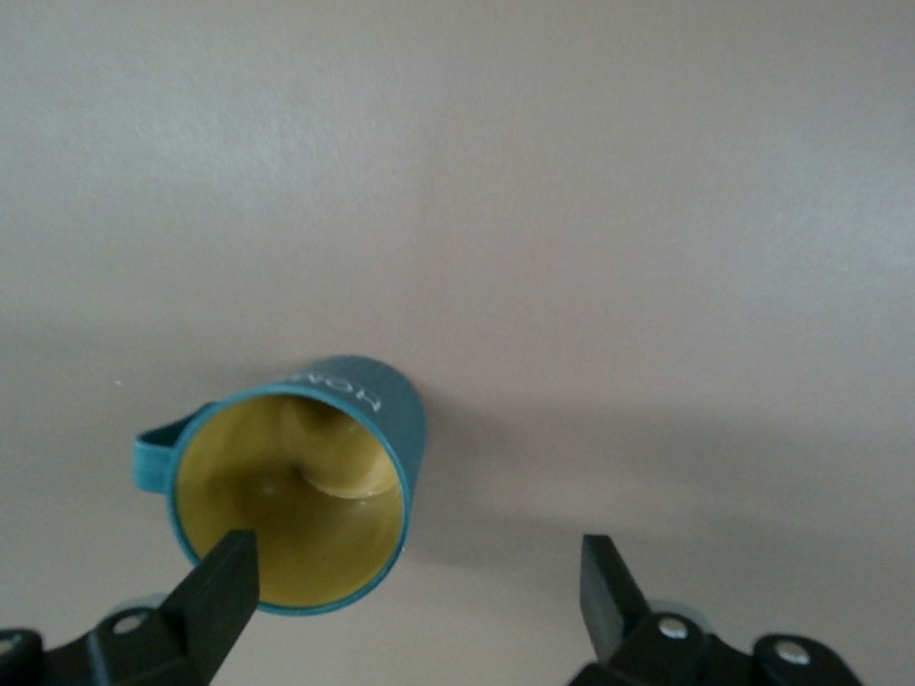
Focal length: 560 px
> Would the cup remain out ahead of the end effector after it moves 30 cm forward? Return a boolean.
false
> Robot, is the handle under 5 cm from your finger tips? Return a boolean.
false
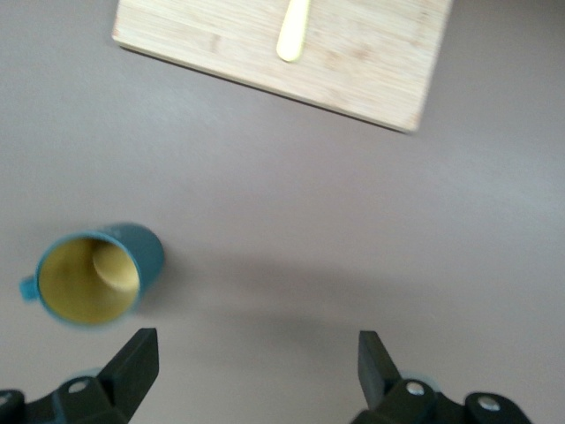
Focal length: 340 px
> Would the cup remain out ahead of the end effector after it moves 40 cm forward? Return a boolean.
false
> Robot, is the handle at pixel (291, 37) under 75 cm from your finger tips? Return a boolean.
true
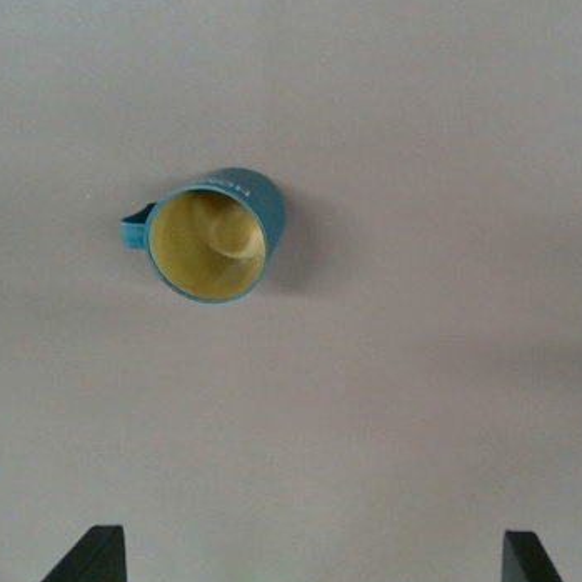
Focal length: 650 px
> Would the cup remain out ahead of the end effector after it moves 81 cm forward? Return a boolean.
false
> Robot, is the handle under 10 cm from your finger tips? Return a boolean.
false
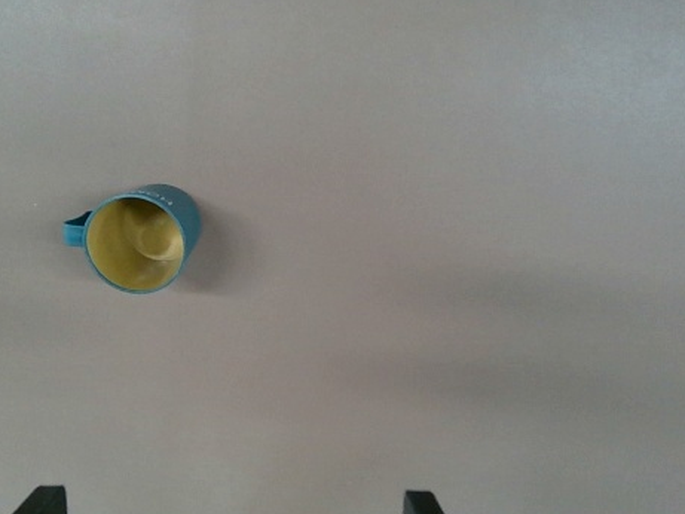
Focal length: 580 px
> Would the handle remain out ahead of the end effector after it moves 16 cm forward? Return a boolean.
true
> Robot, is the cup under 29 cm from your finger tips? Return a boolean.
false
